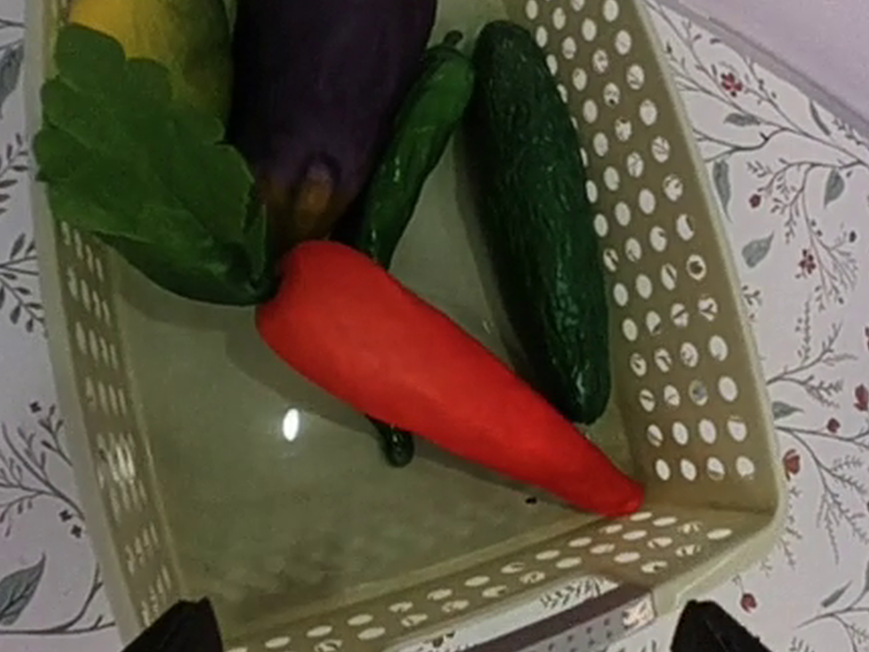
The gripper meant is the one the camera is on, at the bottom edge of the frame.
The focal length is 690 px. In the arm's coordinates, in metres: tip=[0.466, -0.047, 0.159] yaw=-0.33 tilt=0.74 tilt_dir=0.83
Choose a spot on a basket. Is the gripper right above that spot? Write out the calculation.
Basket: at (235, 489)
Where the gripper would land: (299, 526)
Gap right in the picture ≈ -0.023 m
Gap up in the picture ≈ 0.013 m
Picture right, in the arm's axes = (cos(yaw), sin(yaw)) = (cos(-0.33), sin(-0.33)) = (0.946, -0.324)
Picture up, in the arm's axes = (-sin(yaw), cos(yaw)) = (0.324, 0.946)
Move = gap right * picture right + gap up * picture up = -0.023 * (0.946, -0.324) + 0.013 * (0.324, 0.946) = (-0.018, 0.020) m
New position = tip + move = (0.466, -0.047) + (-0.018, 0.020) = (0.448, -0.027) m
Length of the move = sqrt((-0.018)^2 + 0.020^2) = 0.027 m
Lined up (within 0.02 m)? 0.027 >= 0.02, so no
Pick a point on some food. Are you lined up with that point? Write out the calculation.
Food: at (343, 322)
Where the gripper would land: (299, 526)
Gap right in the picture ≈ 0.002 m
Gap up in the picture ≈ 0.064 m
Picture right, in the arm's axes = (cos(yaw), sin(yaw)) = (cos(-0.33), sin(-0.33)) = (0.946, -0.324)
Picture up, in the arm's axes = (-sin(yaw), cos(yaw)) = (0.324, 0.946)
Move = gap right * picture right + gap up * picture up = 0.002 * (0.946, -0.324) + 0.064 * (0.324, 0.946) = (0.023, 0.060) m
New position = tip + move = (0.466, -0.047) + (0.023, 0.060) = (0.489, 0.013) m
Length of the move = sqrt(0.023^2 + 0.060^2) = 0.064 m
Lined up (within 0.02 m)? 0.064 >= 0.02, so no
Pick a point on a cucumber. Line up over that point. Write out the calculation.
Cucumber: at (523, 140)
Where the gripper would land: (299, 526)
Gap right in the picture ≈ 0.073 m
Gap up in the picture ≈ 0.142 m
Picture right, in the arm's axes = (cos(yaw), sin(yaw)) = (cos(-0.33), sin(-0.33)) = (0.946, -0.324)
Picture up, in the arm's axes = (-sin(yaw), cos(yaw)) = (0.324, 0.946)
Move = gap right * picture right + gap up * picture up = 0.073 * (0.946, -0.324) + 0.142 * (0.324, 0.946) = (0.115, 0.111) m
New position = tip + move = (0.466, -0.047) + (0.115, 0.111) = (0.581, 0.064) m
Length of the move = sqrt(0.115^2 + 0.111^2) = 0.160 m
Lined up before the move (within 0.02 m)? 0.160 >= 0.02, so no
